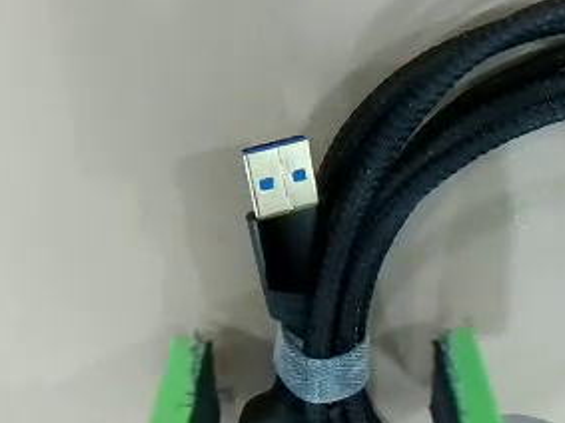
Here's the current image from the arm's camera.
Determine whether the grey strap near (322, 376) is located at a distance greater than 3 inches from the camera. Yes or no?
yes
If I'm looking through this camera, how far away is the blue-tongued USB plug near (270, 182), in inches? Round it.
5 inches
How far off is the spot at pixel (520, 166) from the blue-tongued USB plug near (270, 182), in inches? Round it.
2 inches
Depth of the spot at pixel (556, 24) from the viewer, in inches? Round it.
5 inches
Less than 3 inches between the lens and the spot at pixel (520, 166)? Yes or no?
no
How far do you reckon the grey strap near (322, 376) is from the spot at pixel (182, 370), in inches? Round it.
1 inch
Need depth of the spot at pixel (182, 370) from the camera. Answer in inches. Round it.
5 inches
